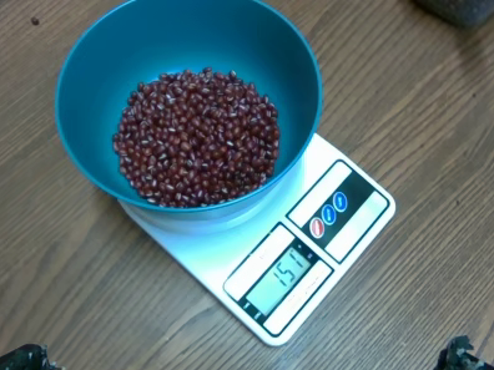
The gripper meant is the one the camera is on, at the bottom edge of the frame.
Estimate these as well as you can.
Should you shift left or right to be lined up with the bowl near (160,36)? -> left
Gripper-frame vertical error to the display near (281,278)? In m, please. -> 0.096 m down
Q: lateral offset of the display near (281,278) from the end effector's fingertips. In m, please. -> 0.024 m right
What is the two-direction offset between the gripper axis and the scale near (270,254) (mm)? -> 16 mm right, 82 mm down
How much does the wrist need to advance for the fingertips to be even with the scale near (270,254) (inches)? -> about 7.6 in
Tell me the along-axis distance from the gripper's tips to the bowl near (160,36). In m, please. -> about 0.263 m
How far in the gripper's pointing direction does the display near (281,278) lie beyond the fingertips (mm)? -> about 182 mm
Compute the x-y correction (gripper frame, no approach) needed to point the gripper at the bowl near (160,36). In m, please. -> 0.066 m left, 0.066 m up
